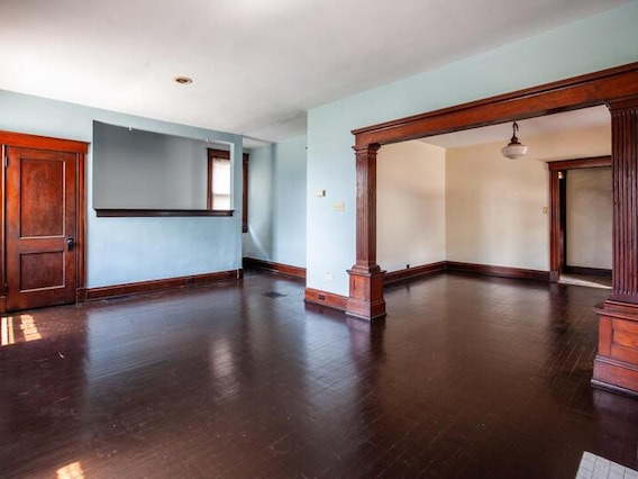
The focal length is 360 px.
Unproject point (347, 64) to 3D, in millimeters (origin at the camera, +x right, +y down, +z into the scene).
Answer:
(297, -1841, 3856)

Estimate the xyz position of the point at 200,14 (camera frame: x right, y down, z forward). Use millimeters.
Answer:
(-942, -1784, 2855)

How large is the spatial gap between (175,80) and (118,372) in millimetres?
3248

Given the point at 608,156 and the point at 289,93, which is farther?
the point at 608,156

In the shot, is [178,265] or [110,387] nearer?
[110,387]

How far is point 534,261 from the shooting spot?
773cm

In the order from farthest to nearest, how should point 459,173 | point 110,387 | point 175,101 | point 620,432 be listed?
point 459,173 > point 175,101 > point 110,387 > point 620,432

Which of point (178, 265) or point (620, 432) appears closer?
point (620, 432)

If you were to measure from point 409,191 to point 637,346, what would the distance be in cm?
544

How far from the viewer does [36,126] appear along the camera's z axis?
480 centimetres

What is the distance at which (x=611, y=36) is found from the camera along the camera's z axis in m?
2.91

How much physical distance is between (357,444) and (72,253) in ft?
16.4

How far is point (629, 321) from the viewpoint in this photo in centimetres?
275

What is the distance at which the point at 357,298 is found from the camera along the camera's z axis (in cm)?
480

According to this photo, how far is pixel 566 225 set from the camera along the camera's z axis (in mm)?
8533

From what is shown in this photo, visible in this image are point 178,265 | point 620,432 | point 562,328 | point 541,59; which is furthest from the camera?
point 178,265

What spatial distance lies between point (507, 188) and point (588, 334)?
468 centimetres

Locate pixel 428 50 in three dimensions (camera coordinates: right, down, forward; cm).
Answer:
(105, -182, 354)

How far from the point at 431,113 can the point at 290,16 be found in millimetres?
1851

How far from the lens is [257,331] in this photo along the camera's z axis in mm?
4097

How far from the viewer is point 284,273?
8125mm

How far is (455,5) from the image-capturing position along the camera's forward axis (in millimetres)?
2799

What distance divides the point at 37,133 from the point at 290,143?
4584 millimetres
